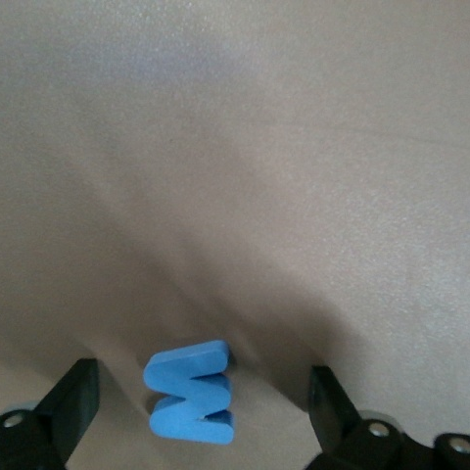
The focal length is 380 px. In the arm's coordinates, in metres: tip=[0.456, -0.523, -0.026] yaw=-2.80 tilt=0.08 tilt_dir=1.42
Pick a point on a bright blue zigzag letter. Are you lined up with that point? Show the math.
Bright blue zigzag letter: at (187, 374)
Spot straight below the gripper: (204, 382)
Offset right in the image ≈ -0.003 m
Offset up in the image ≈ 0.017 m
Image right, in the arm's axes = (cos(yaw), sin(yaw)) = (cos(-2.80), sin(-2.80)) = (-0.942, -0.335)
Image up, in the arm's axes = (-sin(yaw), cos(yaw)) = (0.335, -0.942)
Move = offset right × image right + offset up × image up = -0.003 × (-0.942, -0.335) + 0.017 × (0.335, -0.942) = (0.009, -0.015) m
Target = tip + move = (0.456, -0.523) + (0.009, -0.015) = (0.465, -0.538) m
Distance to move = √(0.009² + (-0.015)²) = 0.017 m
Lined up (within 0.02 m)? 0.017 < 0.02, so yes
